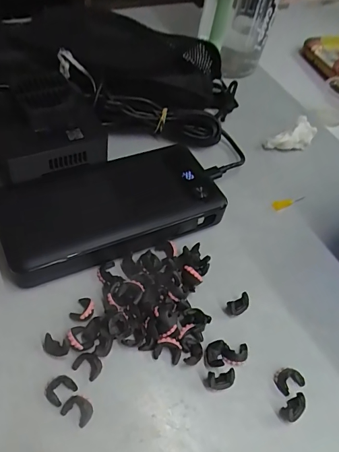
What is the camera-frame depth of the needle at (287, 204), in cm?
31.4
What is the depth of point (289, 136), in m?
0.34
